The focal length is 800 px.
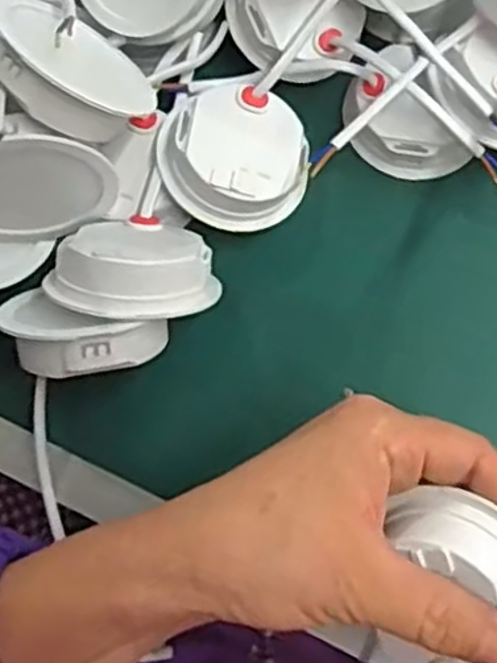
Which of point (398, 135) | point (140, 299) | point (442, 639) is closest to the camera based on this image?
point (442, 639)

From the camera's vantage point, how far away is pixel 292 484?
263mm

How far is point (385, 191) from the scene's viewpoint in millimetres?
390

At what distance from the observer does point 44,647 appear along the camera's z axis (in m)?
0.285

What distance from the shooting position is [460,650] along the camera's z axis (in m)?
0.249

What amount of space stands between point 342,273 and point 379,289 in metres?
0.019

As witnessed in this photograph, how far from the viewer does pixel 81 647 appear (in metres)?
0.286

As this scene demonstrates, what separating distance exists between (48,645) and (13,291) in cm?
15.1

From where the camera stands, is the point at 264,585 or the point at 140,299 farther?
the point at 140,299

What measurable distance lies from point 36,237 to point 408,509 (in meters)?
0.207

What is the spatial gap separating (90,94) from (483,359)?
0.681 feet

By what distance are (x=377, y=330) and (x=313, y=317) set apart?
0.101 feet

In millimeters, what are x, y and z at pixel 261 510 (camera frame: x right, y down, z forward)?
(5, 55, 261)

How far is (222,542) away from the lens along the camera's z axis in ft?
0.855

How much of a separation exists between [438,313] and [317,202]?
80 millimetres

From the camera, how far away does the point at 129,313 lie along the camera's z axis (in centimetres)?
32.9

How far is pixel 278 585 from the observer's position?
25.7 centimetres

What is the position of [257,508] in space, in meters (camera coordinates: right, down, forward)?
(0.004, 0.054, 0.262)

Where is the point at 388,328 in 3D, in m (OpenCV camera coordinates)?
(0.065, -0.001, 0.373)

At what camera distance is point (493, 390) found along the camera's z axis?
0.364 m

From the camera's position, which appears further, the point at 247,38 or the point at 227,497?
the point at 247,38

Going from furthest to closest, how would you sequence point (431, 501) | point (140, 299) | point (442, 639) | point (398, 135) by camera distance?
point (398, 135) → point (140, 299) → point (431, 501) → point (442, 639)
